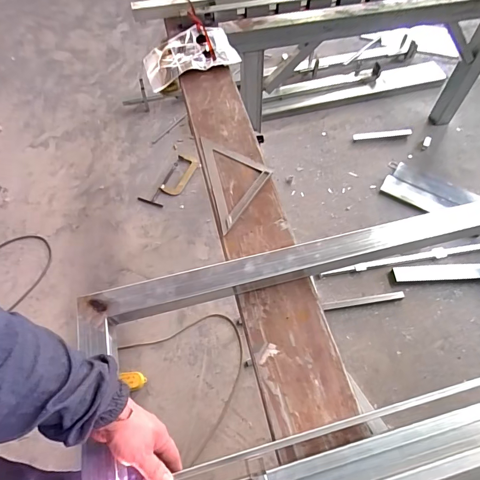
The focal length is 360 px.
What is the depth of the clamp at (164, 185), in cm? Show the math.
Opposite edges: (195, 158), (150, 205)
True size ≈ 30.2 cm
Size in pixels = √((195 − 150)² + (205 − 158)²) = 65 px
Distance = focal length × true size / size in pixels = 360 × 30.2 / 65 = 167.3 cm
